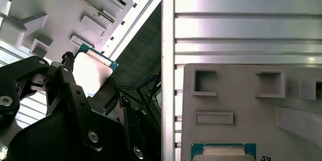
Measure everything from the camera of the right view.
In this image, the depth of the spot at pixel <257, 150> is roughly 34.1 cm.
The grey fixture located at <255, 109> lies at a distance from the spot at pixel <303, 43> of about 12.9 cm.
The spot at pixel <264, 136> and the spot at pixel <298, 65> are 12.3 cm apart.
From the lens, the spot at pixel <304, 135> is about 25.9 cm away.
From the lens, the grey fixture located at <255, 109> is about 34.3 cm away.
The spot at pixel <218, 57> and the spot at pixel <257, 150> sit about 15.3 cm from each other.
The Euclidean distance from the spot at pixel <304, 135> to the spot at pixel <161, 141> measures 20.5 cm.
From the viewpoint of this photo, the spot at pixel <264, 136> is 34.3 cm away.
